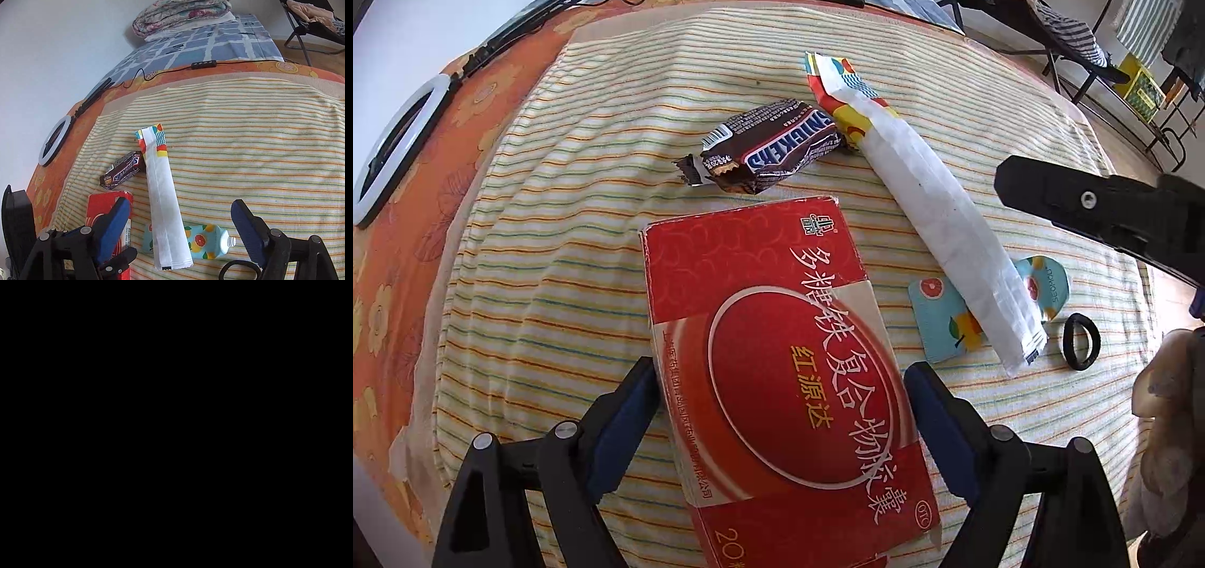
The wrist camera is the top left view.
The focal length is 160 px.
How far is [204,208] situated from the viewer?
0.519 feet

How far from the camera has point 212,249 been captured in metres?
0.122

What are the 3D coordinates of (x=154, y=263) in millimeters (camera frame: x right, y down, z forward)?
(-20, 127, 126)

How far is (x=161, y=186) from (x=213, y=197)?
0.200 ft

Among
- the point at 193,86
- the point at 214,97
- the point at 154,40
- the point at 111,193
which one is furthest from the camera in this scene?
the point at 154,40

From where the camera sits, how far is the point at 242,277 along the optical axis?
96 millimetres

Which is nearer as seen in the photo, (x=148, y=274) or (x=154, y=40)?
(x=148, y=274)

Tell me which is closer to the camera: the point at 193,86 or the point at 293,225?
the point at 293,225

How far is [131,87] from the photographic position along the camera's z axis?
1.582ft

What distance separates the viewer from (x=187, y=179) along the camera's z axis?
0.622 ft

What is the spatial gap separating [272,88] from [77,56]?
1032 millimetres

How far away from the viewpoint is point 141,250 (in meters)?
0.154

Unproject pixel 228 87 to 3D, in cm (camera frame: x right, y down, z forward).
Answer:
(9.8, -9.5, 25.7)

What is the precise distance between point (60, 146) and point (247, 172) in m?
0.595

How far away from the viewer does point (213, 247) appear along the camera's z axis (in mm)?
122

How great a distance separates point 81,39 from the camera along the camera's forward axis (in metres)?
0.750

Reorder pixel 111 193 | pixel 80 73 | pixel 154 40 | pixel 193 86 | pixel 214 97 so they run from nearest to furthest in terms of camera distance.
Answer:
1. pixel 111 193
2. pixel 214 97
3. pixel 193 86
4. pixel 80 73
5. pixel 154 40

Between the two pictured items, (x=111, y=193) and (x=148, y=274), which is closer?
(x=148, y=274)

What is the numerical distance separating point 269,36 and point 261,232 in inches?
28.06

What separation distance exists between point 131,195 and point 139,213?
0.031 m

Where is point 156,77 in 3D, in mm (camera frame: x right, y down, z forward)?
(-49, -189, 448)

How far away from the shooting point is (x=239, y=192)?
153 mm

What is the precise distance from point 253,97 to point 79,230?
0.272m
